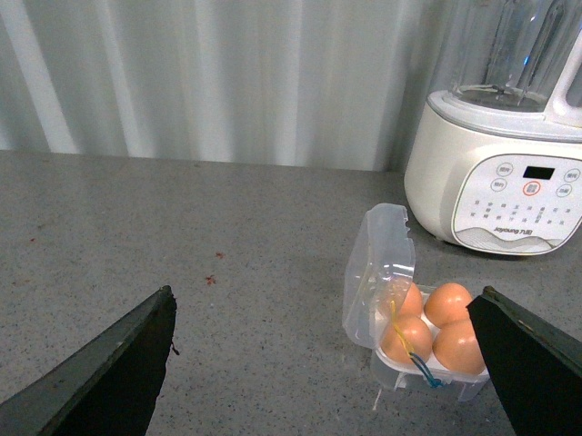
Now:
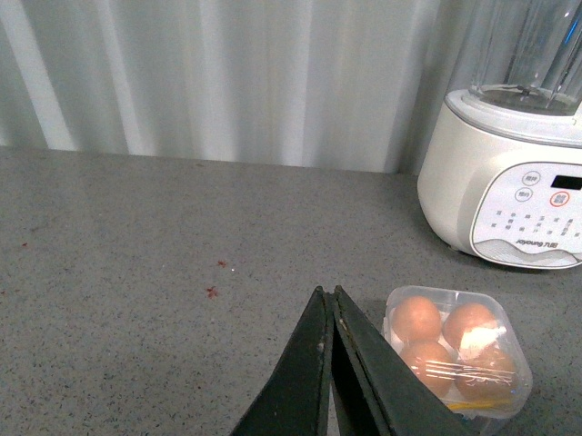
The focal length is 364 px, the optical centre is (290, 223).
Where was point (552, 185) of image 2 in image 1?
[524, 176]
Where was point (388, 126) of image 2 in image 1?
[377, 126]
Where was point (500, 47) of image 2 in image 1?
[477, 50]
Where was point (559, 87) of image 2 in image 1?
[529, 86]
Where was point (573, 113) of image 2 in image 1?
[542, 110]
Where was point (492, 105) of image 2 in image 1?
[470, 104]
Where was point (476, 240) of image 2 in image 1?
[457, 229]
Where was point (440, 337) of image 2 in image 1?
[422, 314]
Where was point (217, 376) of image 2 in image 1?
[217, 353]
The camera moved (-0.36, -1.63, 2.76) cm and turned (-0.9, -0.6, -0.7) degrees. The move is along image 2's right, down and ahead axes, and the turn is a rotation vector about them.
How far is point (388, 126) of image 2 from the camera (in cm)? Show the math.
Match in image 1: (377, 126)
Lens distortion: small
Without the rotation = (377, 126) rotated by (0.9, 0.6, 0.7) degrees = (383, 121)
Parallax in x = 383 - 388 = -5 px, too small to triangulate
Estimated depth ≈ 62.0 cm
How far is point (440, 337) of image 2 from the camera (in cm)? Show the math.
Match in image 1: (422, 314)
Lens distortion: small
Without the rotation = (422, 314) rotated by (0.9, 0.6, 0.7) degrees = (425, 310)
Parallax in y = 310 - 337 = -27 px
Pixels from centre = 310 - 223 = 87 px
Depth = (focal length × move down - pixels from centre × move ahead) / parallax = (364 × (-1.63) - 87 × 2.76) / (-27) = (-593.32 - 240.12) / (-27) = -833.44 / (-27) = 30.9 cm
